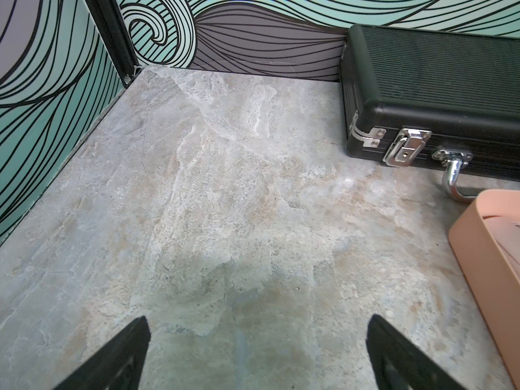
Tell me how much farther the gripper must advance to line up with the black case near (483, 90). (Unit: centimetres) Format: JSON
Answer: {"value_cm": 18.1}
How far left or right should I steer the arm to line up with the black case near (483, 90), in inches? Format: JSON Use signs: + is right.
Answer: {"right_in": 9.0}
